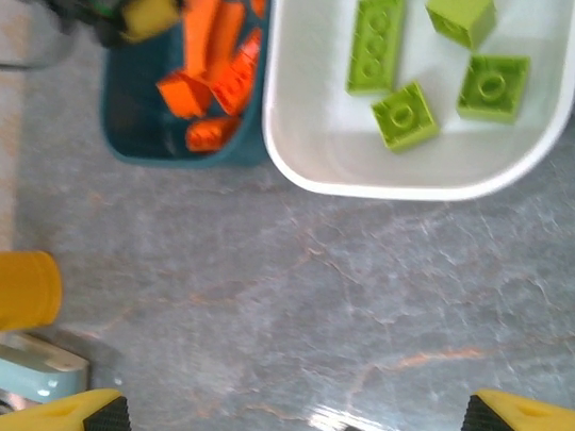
For moving the small green brick near (404, 116) to the green lego near (465, 21), state the direction in the image: up or down.
up

In this gripper camera view, is the small green brick near (404, 116) too wide to fit between fingers that open to 1 cm?
yes

